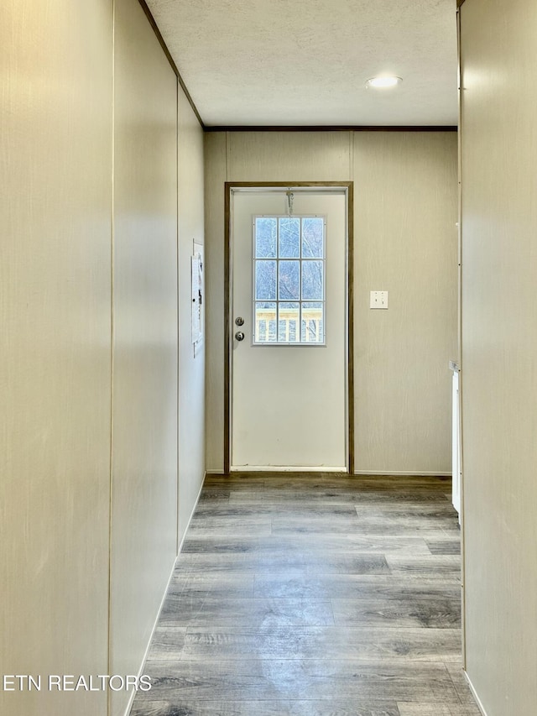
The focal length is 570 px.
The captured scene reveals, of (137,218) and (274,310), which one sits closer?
(137,218)

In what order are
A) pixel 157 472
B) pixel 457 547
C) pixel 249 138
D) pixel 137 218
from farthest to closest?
pixel 249 138
pixel 457 547
pixel 157 472
pixel 137 218

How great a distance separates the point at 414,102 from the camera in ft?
10.8

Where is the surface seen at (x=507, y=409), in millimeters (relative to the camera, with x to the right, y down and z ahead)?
(625, 134, 1504)

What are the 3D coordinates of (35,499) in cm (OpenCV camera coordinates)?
(-42, 26, 104)

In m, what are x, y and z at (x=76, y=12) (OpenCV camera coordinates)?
(-0.43, -0.77, 1.28)

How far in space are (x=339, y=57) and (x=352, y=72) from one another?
211 millimetres

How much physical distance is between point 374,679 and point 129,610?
822mm

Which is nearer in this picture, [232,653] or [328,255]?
[232,653]

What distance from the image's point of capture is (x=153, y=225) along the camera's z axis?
6.98 feet

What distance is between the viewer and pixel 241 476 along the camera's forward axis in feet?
13.0

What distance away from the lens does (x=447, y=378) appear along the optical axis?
156 inches

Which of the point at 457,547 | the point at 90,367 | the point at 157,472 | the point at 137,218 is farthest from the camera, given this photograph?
the point at 457,547

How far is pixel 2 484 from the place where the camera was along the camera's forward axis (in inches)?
35.8

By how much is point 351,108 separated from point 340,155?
0.48m

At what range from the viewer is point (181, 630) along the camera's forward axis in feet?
7.02

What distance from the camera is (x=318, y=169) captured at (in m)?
3.88

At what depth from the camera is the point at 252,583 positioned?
2.48 meters

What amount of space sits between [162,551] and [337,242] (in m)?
2.47

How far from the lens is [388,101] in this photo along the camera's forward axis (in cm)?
328

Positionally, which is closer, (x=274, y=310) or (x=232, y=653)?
(x=232, y=653)

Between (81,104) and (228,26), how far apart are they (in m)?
1.25

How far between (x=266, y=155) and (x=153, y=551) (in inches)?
108
